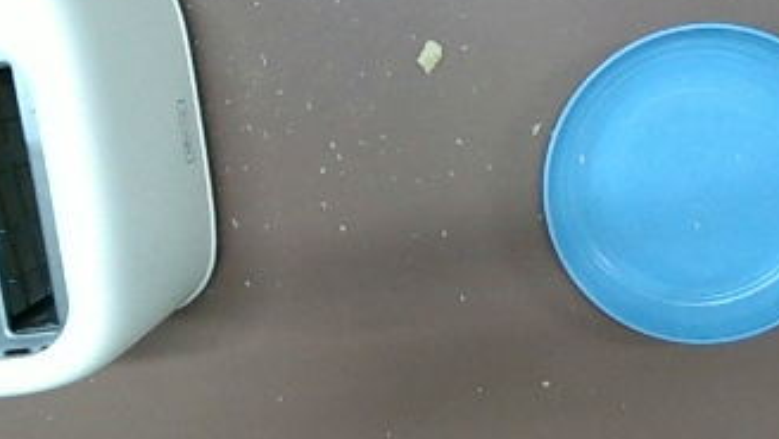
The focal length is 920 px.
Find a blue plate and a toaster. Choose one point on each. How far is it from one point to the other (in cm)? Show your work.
Blue plate: pixel (706, 157), depth ~ 57.6 cm
Toaster: pixel (48, 55), depth ~ 42.2 cm
Offset across the image ~ 34.4 cm
Depth offset = 57.6 - 42.2 = 15.4 cm
Straight-line distance = sqrt(offset across the image**2 + depth offset**2) = sqrt(34.4**2 + 15.4**2) = 37.7 cm
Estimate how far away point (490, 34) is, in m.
0.576
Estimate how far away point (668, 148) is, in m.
0.576
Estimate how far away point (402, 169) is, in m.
0.587
